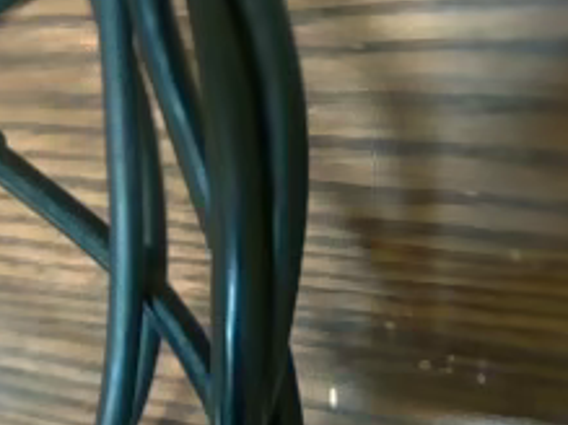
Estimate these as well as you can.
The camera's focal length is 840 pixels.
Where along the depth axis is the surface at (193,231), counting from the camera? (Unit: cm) It's about 12.7 cm away.
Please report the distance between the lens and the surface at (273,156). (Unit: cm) Estimated at 8.9 cm.
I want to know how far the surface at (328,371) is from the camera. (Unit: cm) 12.1 cm from the camera.
